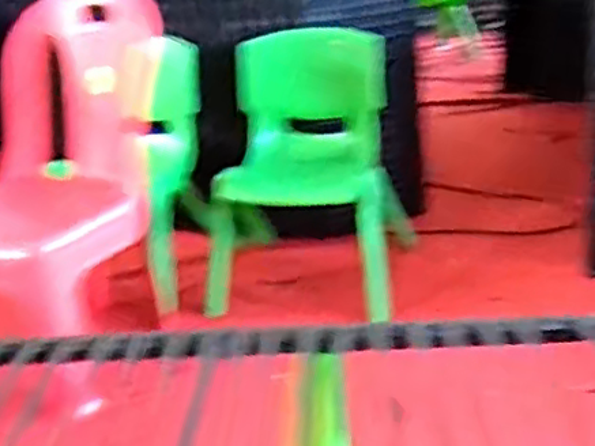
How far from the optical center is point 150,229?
63.41 inches

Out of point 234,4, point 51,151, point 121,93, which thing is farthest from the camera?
point 234,4

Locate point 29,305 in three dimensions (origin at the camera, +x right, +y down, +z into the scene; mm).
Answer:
(-420, 129, 1304)

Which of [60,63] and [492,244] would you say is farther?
[492,244]

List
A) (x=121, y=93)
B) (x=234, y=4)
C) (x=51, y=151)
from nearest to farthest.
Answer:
(x=121, y=93)
(x=51, y=151)
(x=234, y=4)

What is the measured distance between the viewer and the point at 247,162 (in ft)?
5.759

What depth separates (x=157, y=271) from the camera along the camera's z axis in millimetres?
1680

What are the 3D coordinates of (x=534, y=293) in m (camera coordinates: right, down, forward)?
(0.498, 0.147, 1.697)

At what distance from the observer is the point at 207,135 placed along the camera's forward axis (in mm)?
1945

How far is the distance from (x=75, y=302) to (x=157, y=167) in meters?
0.347

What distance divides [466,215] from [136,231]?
83.4cm

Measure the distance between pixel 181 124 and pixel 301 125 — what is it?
267 millimetres

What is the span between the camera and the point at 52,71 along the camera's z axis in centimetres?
160.6

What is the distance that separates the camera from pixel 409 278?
1.707 meters

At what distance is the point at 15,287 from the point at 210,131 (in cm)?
75.2

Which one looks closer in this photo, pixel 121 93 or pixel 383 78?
pixel 121 93

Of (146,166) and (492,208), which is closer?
(146,166)

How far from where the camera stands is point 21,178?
5.358 ft

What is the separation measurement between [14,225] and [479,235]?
1.031 meters

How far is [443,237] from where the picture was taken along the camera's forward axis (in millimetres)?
1905

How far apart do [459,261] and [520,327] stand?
1.238m

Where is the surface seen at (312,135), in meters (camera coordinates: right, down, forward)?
(0.032, -0.185, 1.726)

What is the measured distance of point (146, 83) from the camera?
147.3 cm
